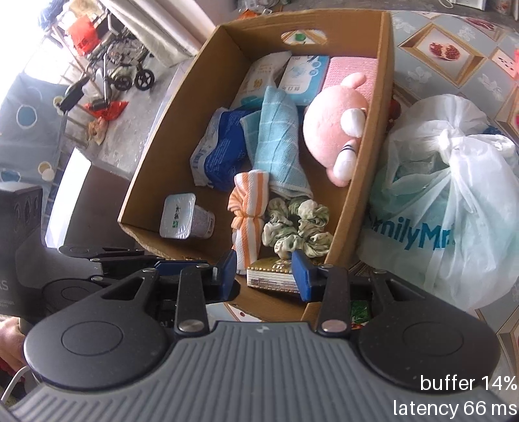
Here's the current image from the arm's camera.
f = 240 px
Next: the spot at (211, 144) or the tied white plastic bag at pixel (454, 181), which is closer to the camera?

the tied white plastic bag at pixel (454, 181)

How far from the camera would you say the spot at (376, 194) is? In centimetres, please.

21.6 centimeters

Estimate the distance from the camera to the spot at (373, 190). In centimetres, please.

21.9 centimeters

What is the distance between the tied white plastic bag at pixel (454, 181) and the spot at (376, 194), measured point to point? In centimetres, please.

7.9 centimeters

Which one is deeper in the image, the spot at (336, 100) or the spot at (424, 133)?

the spot at (336, 100)

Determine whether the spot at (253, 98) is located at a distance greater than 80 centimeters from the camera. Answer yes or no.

no

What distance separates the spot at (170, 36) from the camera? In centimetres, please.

124.4 centimeters

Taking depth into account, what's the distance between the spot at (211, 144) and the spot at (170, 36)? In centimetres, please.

143.4 centimeters

